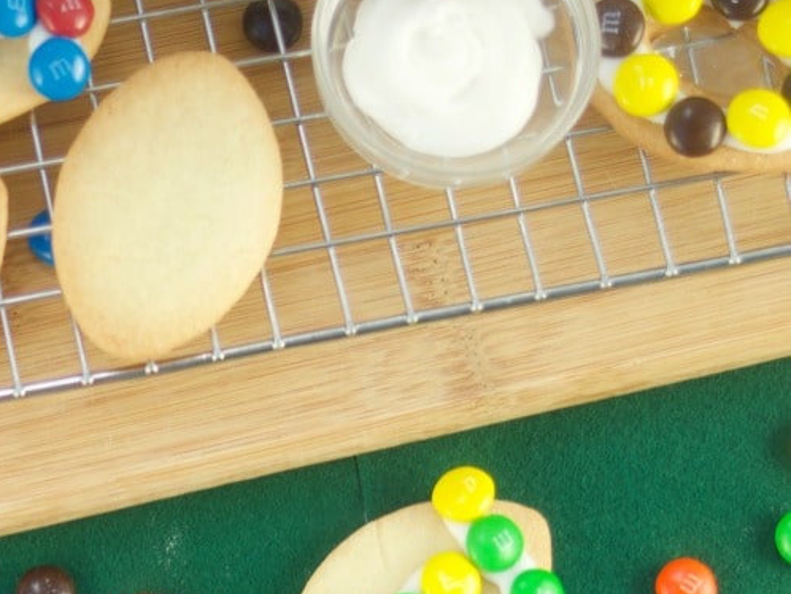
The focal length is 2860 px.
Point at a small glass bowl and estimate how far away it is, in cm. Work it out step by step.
Position in the image: (553, 84)
Endpoints: (318, 84), (599, 56)
Apparent span = sqrt((599 - 318)^2 + (84 - 56)^2) = 282 px
Real span: about 6.1 cm
Distance from the camera = focal length * real span / apparent span = 2860 * 6.1 / 282 = 61.9 cm
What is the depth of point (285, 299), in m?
0.648
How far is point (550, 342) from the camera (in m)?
0.657
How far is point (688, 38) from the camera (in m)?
0.640
